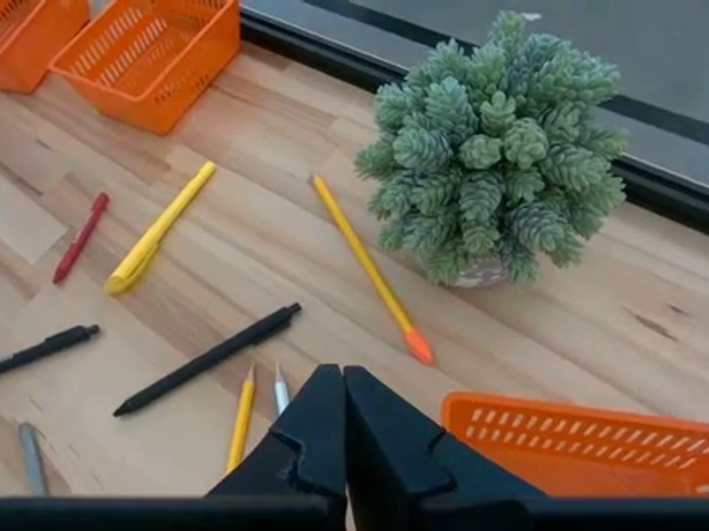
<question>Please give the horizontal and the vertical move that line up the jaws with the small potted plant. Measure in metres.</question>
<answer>0.083 m to the right, 0.031 m up.</answer>
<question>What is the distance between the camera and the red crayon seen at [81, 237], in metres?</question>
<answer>Approximately 0.427 m.</answer>
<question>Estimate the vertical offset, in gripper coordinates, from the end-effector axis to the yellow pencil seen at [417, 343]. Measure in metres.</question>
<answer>0.094 m down.</answer>
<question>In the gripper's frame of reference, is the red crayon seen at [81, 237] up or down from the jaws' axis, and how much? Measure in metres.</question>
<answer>0.051 m down.</answer>
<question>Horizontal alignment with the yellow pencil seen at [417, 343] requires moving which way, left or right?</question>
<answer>Right.</answer>
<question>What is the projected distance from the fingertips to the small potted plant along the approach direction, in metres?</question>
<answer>Approximately 0.164 m.</answer>
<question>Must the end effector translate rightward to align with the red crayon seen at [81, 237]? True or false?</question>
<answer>False.</answer>
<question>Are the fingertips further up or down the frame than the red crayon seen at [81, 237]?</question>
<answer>Down.</answer>
